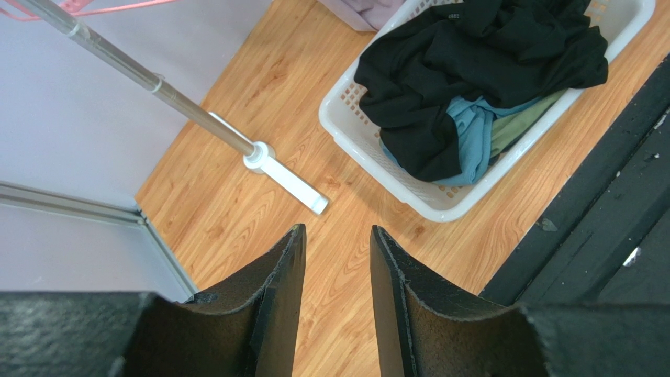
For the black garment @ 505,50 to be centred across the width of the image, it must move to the left.
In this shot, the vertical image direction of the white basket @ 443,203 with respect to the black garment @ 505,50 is down.
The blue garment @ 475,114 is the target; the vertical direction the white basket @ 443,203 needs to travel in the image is up.
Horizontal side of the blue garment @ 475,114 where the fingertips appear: left
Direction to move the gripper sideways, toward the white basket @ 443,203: right.
